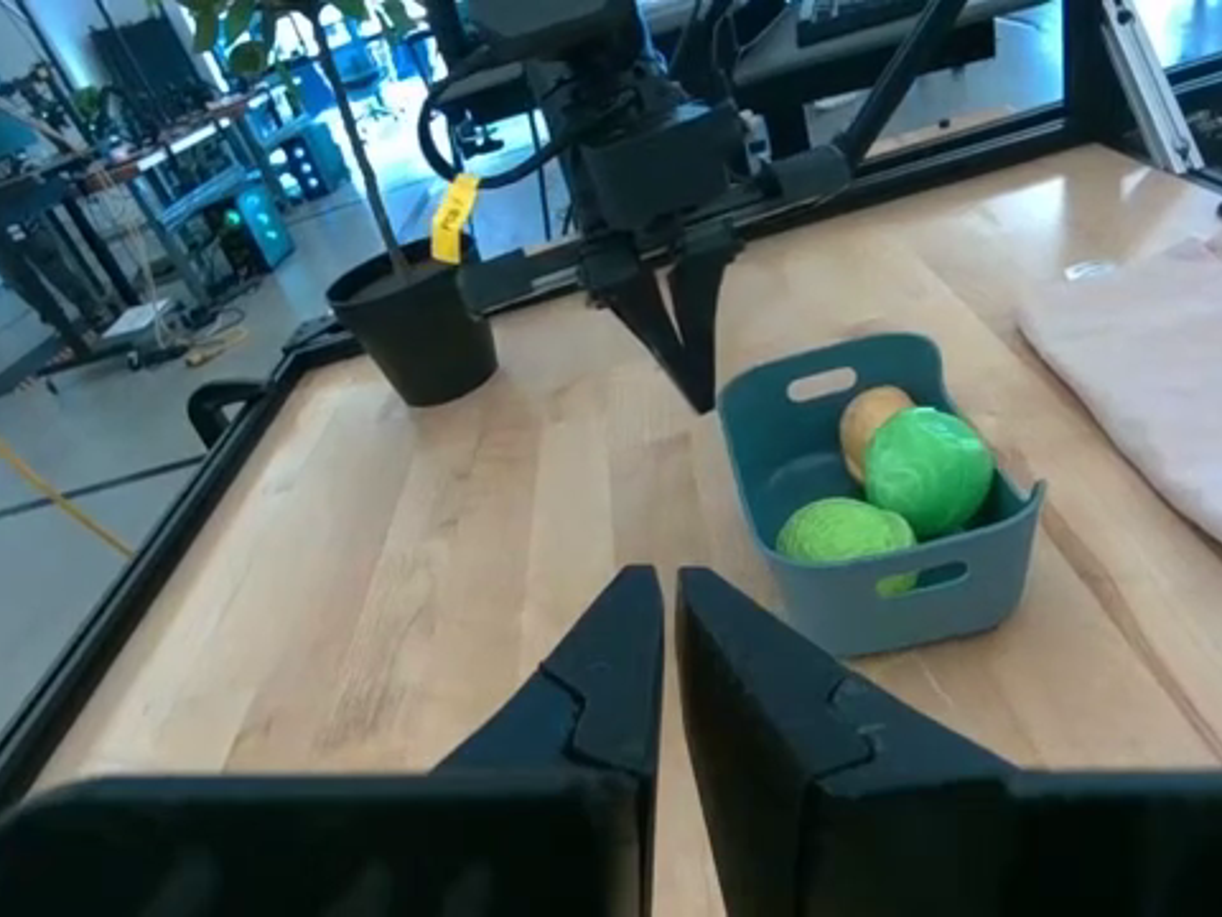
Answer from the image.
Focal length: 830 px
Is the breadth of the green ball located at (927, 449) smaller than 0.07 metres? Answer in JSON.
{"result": true}
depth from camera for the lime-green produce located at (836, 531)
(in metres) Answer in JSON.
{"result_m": 0.316}
